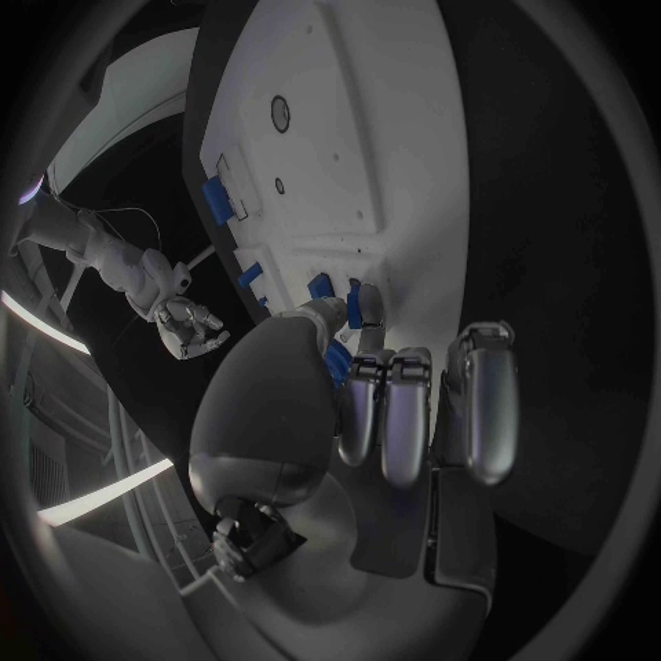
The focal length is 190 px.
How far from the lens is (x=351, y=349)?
0.231 meters

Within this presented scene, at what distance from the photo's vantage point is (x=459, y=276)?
0.088m

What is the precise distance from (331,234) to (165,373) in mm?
1547

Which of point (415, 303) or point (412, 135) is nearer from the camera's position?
point (412, 135)

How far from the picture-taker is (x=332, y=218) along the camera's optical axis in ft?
0.400

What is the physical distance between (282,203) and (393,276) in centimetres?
10.9

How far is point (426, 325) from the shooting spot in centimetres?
12.5

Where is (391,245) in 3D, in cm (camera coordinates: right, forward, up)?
(3.7, 11.1, 4.3)

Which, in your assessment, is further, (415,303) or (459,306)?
(415,303)

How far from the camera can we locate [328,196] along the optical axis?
112 millimetres

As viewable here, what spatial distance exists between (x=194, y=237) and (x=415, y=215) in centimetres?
165.4

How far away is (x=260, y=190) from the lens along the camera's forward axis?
17.9 cm

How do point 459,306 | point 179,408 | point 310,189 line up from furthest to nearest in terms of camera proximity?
point 179,408 → point 310,189 → point 459,306

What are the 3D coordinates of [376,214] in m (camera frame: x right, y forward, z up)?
(0.025, 0.099, 0.054)

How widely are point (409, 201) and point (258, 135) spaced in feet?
0.437

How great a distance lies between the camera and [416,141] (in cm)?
6.5

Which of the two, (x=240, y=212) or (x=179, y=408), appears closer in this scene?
(x=240, y=212)

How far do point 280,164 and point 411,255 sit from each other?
0.114m

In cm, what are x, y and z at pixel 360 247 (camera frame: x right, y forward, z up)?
(1.9, 13.1, 4.9)

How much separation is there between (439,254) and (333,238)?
8.4cm

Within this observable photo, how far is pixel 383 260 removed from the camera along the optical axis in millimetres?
118

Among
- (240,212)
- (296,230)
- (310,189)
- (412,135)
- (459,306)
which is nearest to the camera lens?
(412,135)

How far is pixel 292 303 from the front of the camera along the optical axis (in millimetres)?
295
